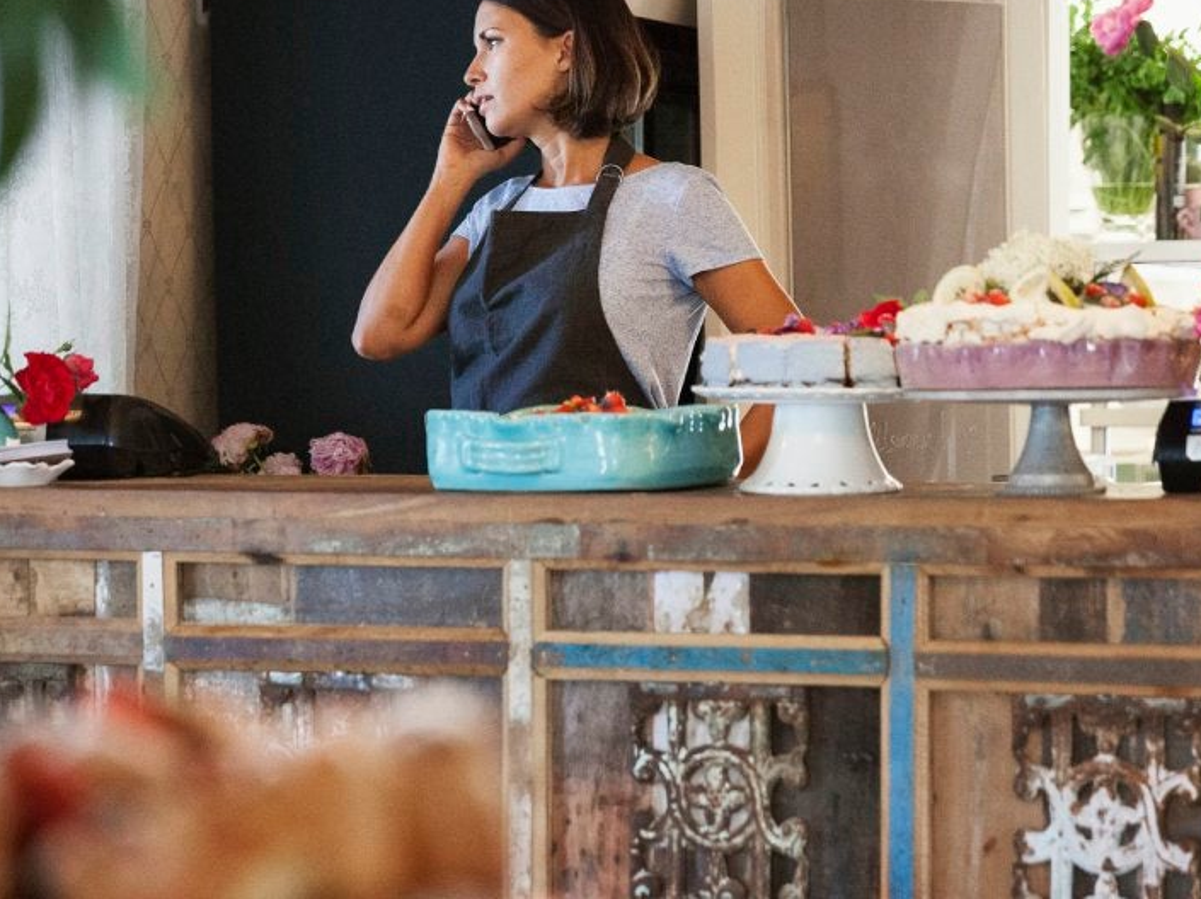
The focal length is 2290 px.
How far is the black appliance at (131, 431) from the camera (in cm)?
296.1
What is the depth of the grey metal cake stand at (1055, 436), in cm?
255.9
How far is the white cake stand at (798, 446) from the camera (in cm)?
256.8
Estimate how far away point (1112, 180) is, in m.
5.504
